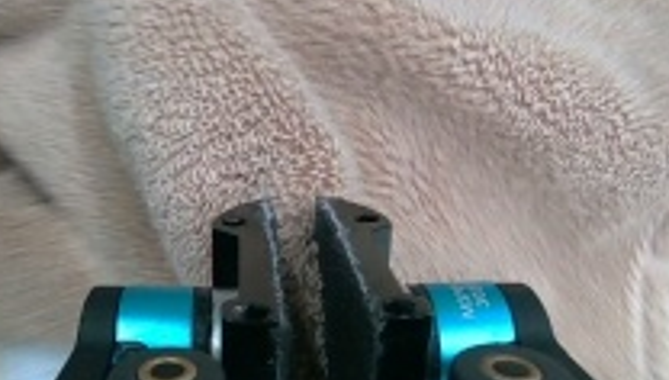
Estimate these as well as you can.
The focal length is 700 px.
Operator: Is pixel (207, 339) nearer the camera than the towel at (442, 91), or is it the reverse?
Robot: Pixel (207, 339) is the nearer one.
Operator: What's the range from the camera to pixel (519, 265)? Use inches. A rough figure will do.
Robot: I'd estimate 7 in.
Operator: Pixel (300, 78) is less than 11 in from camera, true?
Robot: yes
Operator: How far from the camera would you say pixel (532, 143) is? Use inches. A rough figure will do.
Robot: Looks like 7 in.
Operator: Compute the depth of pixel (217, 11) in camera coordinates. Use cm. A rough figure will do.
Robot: Roughly 13 cm from the viewpoint.
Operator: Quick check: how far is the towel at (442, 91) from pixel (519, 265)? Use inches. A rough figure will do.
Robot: Around 2 in.
